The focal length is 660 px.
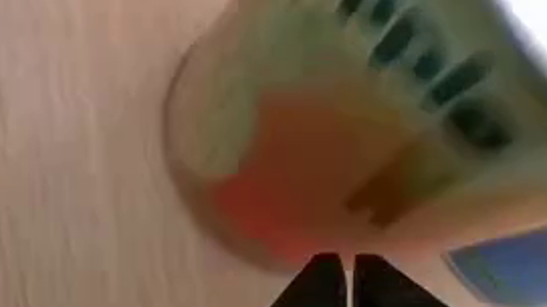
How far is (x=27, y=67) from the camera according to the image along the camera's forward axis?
14.2 centimetres

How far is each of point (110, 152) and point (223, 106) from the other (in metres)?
0.031

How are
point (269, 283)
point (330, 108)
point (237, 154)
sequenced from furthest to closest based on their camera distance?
point (269, 283) > point (237, 154) > point (330, 108)

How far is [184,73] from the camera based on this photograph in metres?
0.151

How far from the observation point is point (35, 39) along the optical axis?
0.144 metres

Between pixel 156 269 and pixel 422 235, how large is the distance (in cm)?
5.9

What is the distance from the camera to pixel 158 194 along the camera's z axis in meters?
0.147

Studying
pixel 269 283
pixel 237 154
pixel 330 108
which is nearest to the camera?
pixel 330 108

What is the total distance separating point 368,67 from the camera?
0.295 ft

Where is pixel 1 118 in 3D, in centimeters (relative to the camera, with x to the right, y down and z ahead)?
(-5.6, -0.7, 13.7)

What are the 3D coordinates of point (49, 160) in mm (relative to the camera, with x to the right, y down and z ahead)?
(-46, 2, 139)

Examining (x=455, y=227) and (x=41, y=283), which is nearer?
(x=455, y=227)

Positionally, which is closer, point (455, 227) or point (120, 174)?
point (455, 227)

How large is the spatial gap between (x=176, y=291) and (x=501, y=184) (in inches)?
3.10

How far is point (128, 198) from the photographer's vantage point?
14.4 cm

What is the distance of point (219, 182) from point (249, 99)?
1.15 inches

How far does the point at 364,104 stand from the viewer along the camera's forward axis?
9.4cm

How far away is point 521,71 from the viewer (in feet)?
0.240

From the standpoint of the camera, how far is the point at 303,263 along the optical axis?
15.2 centimetres

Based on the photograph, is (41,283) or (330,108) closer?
(330,108)

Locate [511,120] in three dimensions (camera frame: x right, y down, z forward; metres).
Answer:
(0.029, -0.004, 0.078)

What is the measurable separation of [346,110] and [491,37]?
29 millimetres

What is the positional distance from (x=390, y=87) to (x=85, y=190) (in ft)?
0.253
